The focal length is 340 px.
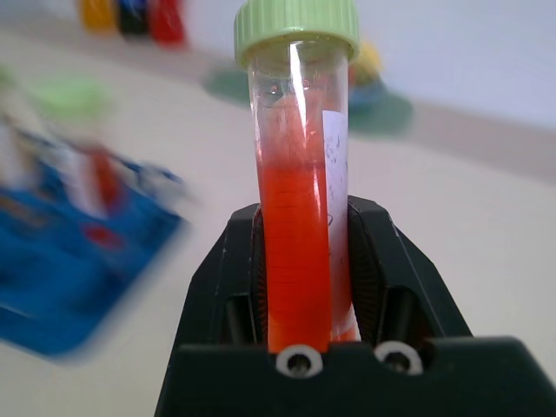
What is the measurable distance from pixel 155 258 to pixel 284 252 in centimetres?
18.3

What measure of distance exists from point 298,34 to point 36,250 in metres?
0.214

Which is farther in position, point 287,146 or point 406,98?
point 406,98

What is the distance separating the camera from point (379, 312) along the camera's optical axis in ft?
0.221

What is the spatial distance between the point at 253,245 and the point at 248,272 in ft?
0.038

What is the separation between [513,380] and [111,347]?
0.200m

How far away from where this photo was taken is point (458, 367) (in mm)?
55

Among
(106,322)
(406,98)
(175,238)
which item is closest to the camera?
(106,322)

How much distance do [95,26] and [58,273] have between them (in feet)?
2.435

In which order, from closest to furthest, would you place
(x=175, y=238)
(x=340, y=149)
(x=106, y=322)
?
1. (x=340, y=149)
2. (x=106, y=322)
3. (x=175, y=238)

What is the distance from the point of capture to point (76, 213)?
228mm

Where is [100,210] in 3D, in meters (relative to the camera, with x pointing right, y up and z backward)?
(-0.113, -0.002, -0.222)

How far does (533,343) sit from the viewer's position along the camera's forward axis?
233 mm

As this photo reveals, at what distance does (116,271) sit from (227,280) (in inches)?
7.07

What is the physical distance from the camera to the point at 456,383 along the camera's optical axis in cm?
5.2

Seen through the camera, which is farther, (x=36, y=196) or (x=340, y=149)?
(x=36, y=196)

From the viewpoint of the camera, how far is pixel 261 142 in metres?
0.088

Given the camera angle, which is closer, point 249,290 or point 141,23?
point 249,290

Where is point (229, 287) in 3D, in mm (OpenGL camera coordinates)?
(-8, -15, -65)

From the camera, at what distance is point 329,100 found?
8.3 centimetres

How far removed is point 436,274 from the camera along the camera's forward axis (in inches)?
2.63

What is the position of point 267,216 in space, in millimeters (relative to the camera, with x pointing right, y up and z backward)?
(-2, -2, -88)

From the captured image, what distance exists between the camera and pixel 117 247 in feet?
0.733
